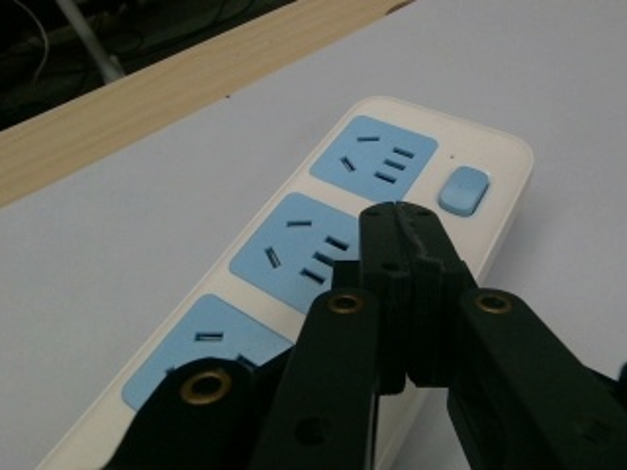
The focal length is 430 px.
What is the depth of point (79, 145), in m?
0.24
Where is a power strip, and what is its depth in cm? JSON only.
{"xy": [400, 151], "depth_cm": 15.0}
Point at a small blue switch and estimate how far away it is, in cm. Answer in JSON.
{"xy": [461, 194], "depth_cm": 13.4}
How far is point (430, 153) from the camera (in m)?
0.15
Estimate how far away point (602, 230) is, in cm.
15.9
